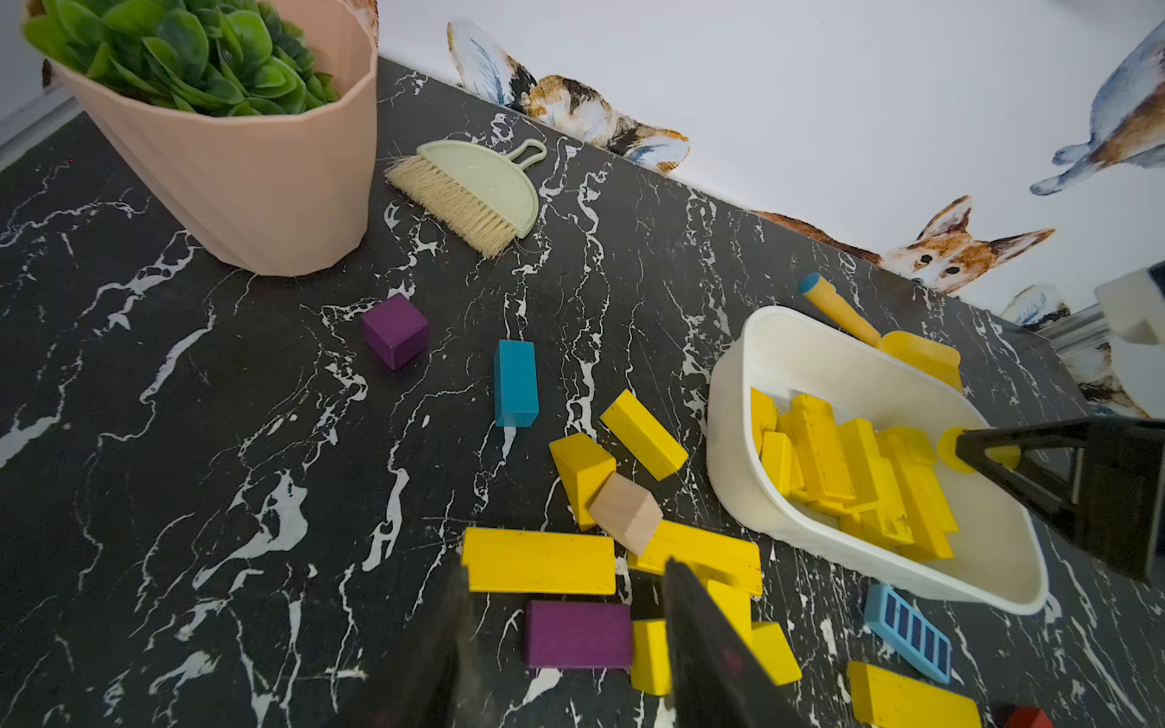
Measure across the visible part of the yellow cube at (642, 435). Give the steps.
Physical size ≈ 6.0 cm
Opposite edges: (613, 403), (676, 471)
Size in pixels = sqrt((676 - 613)^2 + (471 - 403)^2) = 93 px
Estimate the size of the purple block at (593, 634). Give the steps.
Physical size ≈ 5.9 cm
Opposite edges: (526, 634), (631, 635)
Size in pixels = sqrt((631 - 526)^2 + (635 - 634)^2) = 105 px
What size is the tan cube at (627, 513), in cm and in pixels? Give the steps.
Physical size ≈ 3.9 cm
Opposite edges: (598, 494), (654, 531)
Size in pixels = sqrt((654 - 598)^2 + (531 - 494)^2) = 67 px
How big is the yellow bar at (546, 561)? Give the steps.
Physical size ≈ 8.9 cm
Opposite edges: (461, 559), (614, 564)
Size in pixels = sqrt((614 - 461)^2 + (564 - 559)^2) = 153 px
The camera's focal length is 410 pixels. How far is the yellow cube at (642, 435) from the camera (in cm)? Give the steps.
Distance = focal length * physical size / size in pixels = 410 * 6.0 / 93 = 26.5 cm
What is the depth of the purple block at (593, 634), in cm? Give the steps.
Distance = focal length * physical size / size in pixels = 410 * 5.9 / 105 = 23.0 cm
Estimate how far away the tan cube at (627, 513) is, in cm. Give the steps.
Distance = focal length * physical size / size in pixels = 410 * 3.9 / 67 = 23.9 cm
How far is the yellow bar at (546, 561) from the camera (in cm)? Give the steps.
Distance = focal length * physical size / size in pixels = 410 * 8.9 / 153 = 23.8 cm
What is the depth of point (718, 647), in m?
0.069
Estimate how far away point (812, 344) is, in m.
0.337
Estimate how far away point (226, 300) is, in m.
0.260
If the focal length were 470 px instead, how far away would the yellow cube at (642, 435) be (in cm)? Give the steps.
Distance = focal length * physical size / size in pixels = 470 * 6.0 / 93 = 30.3 cm
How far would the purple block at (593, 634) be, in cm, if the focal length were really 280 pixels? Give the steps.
Distance = focal length * physical size / size in pixels = 280 * 5.9 / 105 = 15.7 cm
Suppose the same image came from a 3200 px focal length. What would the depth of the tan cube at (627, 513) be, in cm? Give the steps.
Distance = focal length * physical size / size in pixels = 3200 * 3.9 / 67 = 186.3 cm
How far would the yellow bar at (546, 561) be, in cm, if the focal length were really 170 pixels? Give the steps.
Distance = focal length * physical size / size in pixels = 170 * 8.9 / 153 = 9.9 cm
